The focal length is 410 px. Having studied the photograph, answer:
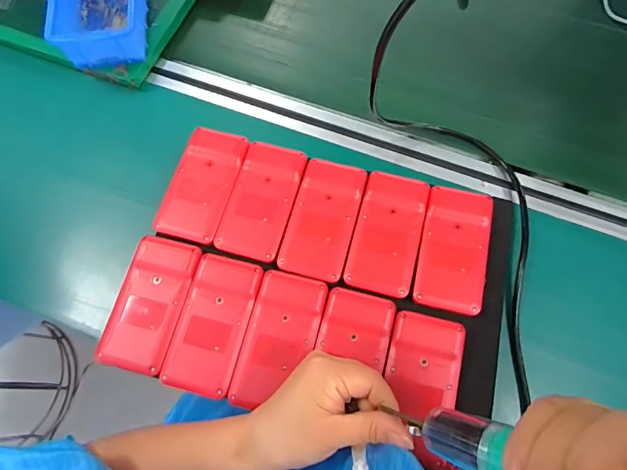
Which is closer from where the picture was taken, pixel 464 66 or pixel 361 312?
pixel 361 312

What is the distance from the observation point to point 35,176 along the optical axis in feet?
2.148

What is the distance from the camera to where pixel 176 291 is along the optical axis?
38.3 centimetres

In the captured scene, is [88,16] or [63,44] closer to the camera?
[63,44]

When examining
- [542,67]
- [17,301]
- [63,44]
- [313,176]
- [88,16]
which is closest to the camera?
[313,176]

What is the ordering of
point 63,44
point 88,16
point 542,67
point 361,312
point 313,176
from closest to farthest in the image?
point 361,312
point 313,176
point 63,44
point 88,16
point 542,67

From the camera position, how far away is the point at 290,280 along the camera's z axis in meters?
0.378

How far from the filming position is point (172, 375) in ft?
1.184

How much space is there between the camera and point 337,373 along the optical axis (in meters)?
0.275

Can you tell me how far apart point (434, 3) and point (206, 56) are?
364mm

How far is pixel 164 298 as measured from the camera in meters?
0.382

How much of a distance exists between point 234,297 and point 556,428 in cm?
27.4

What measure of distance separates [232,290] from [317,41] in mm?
377

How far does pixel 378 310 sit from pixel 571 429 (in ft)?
0.679

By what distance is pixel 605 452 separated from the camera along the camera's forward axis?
0.148 metres

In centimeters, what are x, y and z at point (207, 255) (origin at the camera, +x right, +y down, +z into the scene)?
(-10.0, 1.9, 39.0)

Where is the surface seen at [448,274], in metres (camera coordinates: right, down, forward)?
(0.125, 0.036, 0.372)

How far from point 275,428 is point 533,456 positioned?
0.550 ft

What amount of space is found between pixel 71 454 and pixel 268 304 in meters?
0.176

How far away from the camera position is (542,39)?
1.954 ft

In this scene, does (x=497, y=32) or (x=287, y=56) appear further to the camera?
(x=497, y=32)

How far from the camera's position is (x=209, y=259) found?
388 mm

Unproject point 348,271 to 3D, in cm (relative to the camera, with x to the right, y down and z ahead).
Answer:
(3.3, 3.4, 38.0)
